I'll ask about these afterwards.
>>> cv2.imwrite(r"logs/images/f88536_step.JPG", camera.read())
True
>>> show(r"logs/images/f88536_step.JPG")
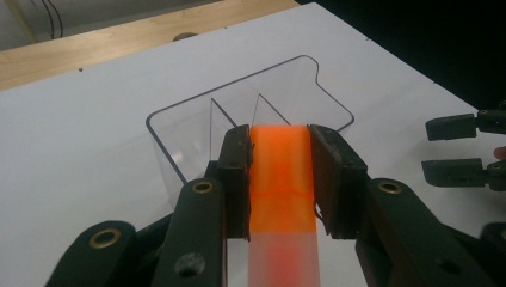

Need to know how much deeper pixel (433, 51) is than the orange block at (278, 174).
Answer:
365mm
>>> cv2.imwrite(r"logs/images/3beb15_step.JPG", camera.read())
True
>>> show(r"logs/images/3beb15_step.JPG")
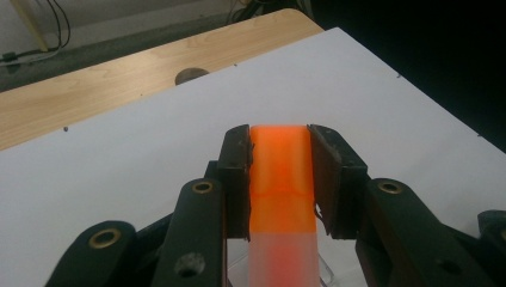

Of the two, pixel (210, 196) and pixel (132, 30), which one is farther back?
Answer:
pixel (132, 30)
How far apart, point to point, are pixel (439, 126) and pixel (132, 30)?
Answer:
1554mm
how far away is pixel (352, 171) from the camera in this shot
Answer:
75mm
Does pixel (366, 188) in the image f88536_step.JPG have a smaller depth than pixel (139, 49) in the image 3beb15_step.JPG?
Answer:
yep
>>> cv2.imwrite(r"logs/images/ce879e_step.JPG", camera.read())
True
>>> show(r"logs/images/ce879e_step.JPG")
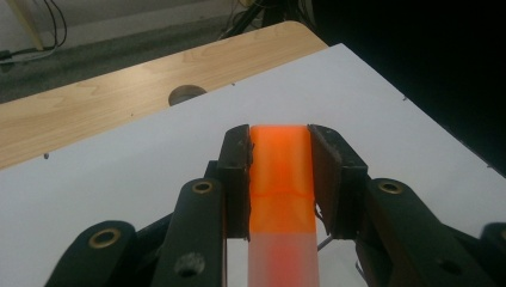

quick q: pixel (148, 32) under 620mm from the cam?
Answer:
nope
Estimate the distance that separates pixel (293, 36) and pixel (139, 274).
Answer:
418mm
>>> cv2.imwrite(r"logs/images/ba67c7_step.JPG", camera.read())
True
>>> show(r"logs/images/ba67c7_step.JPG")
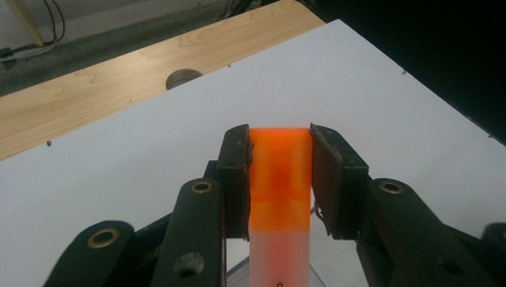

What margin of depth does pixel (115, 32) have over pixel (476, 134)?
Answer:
1057mm
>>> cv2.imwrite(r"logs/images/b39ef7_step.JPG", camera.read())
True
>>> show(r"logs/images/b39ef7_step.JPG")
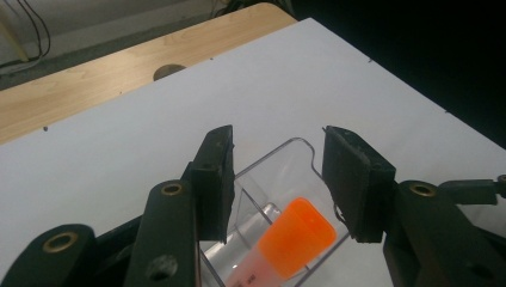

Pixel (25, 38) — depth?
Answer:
1223mm
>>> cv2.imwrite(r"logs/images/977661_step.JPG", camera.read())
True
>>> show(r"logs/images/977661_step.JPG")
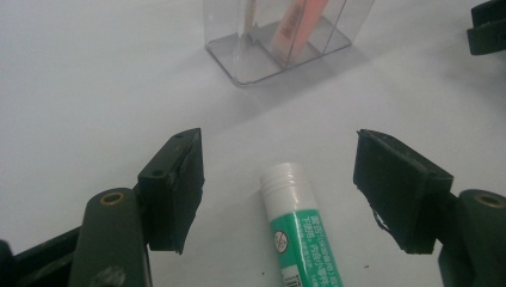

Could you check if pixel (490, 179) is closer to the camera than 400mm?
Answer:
yep
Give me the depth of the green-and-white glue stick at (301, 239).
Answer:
116mm
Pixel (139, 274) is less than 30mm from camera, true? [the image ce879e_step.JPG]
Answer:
nope
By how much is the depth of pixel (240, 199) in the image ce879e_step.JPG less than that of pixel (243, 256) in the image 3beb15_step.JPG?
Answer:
129mm
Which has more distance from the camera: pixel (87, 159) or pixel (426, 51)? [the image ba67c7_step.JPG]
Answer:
pixel (426, 51)
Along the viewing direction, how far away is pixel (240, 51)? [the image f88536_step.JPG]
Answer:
354mm
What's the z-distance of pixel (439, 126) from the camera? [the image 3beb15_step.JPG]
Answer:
318mm
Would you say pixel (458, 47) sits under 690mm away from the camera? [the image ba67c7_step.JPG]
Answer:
yep
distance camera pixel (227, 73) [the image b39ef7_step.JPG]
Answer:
331mm
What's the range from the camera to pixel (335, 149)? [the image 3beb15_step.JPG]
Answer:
85mm
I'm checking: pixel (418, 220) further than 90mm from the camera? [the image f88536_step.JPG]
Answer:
nope
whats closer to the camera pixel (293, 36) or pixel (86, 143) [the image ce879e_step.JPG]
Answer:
pixel (86, 143)
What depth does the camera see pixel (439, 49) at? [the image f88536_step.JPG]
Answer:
450mm
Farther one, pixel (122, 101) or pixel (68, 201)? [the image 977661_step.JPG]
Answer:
pixel (122, 101)
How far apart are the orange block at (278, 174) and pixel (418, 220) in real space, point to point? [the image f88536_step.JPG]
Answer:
43mm
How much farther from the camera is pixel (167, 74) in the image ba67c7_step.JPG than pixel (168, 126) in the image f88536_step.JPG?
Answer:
169mm
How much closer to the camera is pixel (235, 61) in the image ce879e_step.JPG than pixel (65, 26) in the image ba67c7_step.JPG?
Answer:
946mm
